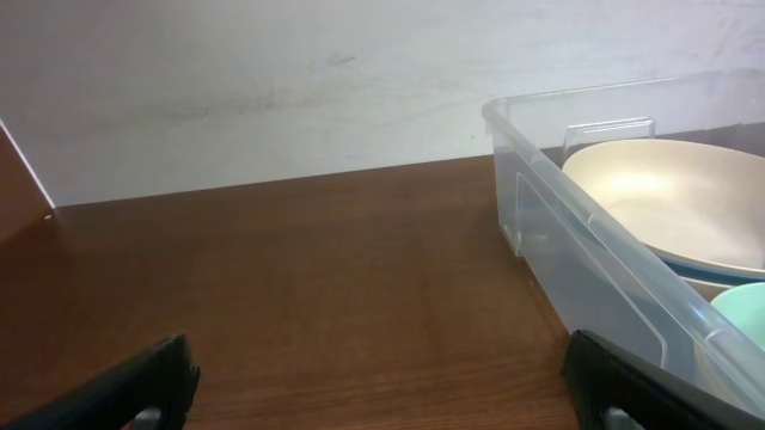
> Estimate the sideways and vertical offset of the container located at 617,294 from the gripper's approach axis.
12.5 cm right; 5.6 cm down
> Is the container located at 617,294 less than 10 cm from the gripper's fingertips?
No
